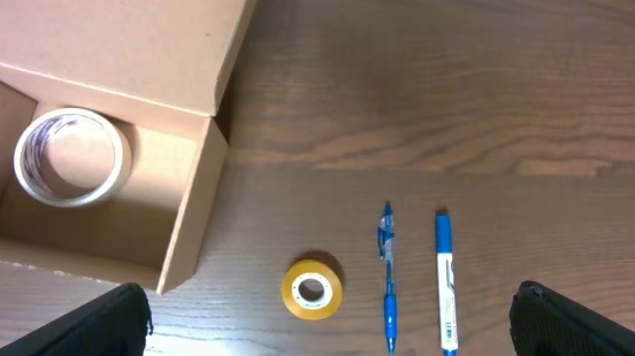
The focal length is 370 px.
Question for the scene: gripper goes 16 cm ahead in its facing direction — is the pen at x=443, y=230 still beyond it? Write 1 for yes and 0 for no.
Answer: 1
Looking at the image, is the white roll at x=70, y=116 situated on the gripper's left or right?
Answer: My answer: left.
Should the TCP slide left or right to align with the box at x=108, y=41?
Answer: left
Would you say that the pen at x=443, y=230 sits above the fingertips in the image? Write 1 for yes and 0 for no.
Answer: 1.
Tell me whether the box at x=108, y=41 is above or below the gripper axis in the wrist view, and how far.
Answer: Offset is 4.7 cm up.
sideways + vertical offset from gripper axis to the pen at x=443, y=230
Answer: It's 11.6 cm right and 13.6 cm down in the gripper's frame.
